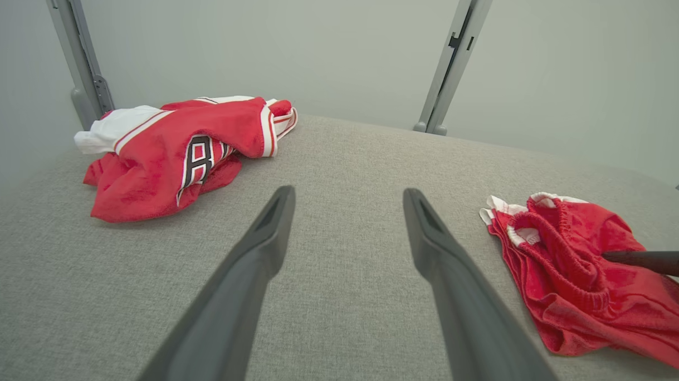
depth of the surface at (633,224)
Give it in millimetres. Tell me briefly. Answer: It's about 341 millimeters away.
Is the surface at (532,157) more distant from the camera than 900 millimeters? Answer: No.
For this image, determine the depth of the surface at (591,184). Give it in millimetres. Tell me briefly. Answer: 419 millimeters, roughly.
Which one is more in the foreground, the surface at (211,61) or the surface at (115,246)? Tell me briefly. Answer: It's the surface at (115,246).
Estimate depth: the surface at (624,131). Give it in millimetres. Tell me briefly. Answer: Somewhere near 815 millimeters.
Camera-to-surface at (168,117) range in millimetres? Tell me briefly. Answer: It's roughly 255 millimeters from the lens.
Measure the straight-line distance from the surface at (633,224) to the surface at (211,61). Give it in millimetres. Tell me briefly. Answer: About 935 millimeters apart.
